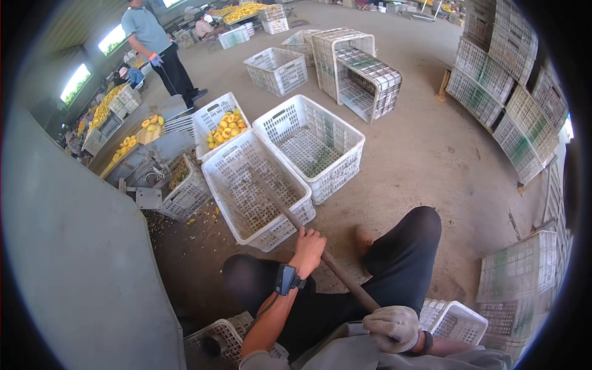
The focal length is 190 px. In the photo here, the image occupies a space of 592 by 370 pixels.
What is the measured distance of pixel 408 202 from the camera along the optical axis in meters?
0.878

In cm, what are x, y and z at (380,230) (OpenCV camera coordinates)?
(45.4, 21.7, 85.1)

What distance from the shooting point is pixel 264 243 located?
82.7cm

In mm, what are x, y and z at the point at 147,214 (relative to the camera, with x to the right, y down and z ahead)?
(-1146, 228, 1207)

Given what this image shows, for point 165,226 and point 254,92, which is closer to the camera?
point 165,226

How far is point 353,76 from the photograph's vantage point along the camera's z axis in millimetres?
1331

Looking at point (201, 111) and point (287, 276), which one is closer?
point (287, 276)

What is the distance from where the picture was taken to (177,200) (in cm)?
96.8

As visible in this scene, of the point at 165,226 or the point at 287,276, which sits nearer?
the point at 287,276

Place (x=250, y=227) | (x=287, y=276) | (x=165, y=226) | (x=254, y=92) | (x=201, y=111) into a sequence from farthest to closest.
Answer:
(x=254, y=92)
(x=201, y=111)
(x=165, y=226)
(x=250, y=227)
(x=287, y=276)

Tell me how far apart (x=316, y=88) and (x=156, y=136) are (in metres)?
1.259

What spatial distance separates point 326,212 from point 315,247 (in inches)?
21.15

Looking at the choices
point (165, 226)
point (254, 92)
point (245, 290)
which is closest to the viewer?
point (245, 290)

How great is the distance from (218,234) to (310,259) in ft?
2.496

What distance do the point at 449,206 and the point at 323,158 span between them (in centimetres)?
82.5

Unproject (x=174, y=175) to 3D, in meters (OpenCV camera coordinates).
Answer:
(-0.902, -0.085, 1.290)

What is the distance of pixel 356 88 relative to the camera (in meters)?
1.301

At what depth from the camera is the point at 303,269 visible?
1.345ft

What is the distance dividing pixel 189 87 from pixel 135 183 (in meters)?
1.414

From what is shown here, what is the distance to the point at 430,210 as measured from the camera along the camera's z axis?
37.6 centimetres

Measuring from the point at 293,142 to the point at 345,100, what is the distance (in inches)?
21.04

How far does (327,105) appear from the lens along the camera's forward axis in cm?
138.2

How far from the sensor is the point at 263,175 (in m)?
1.135
